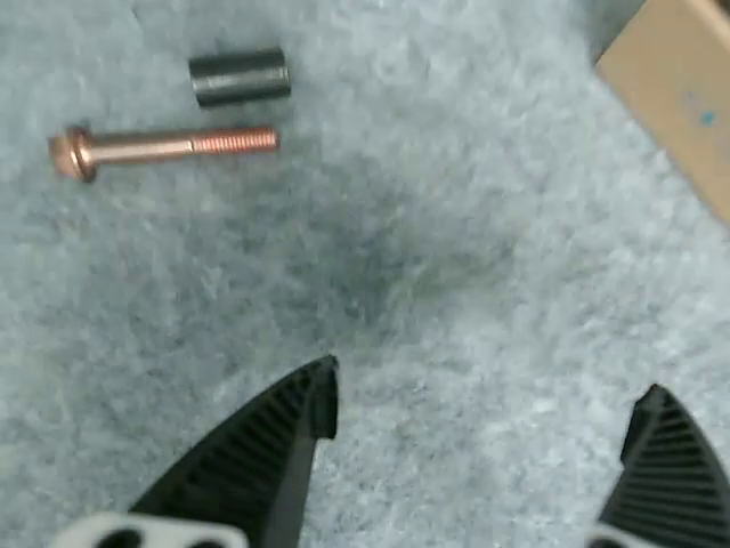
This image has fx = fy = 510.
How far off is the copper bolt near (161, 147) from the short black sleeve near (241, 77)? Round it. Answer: 4 centimetres
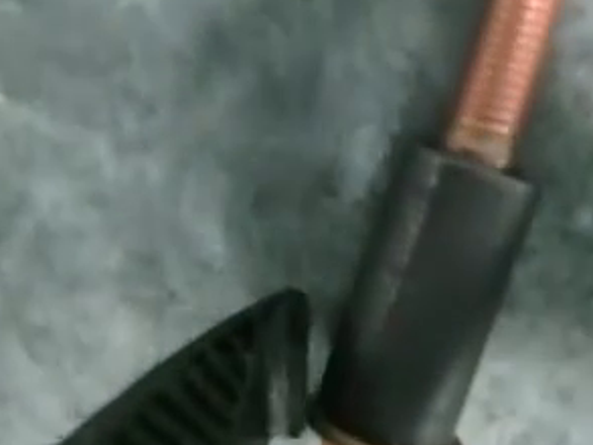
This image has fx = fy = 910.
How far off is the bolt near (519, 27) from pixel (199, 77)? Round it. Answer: 4 centimetres
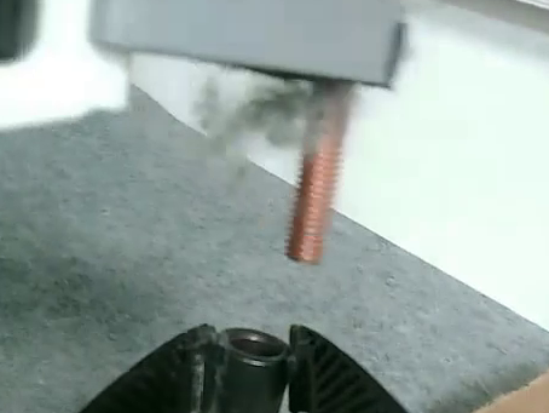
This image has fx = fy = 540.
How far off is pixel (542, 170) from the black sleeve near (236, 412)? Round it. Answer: 42 centimetres
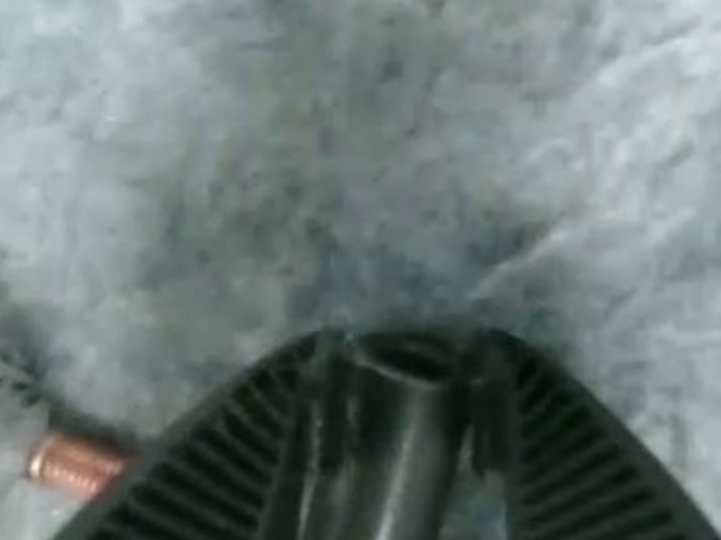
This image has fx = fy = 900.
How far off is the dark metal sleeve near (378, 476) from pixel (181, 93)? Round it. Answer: 7 centimetres
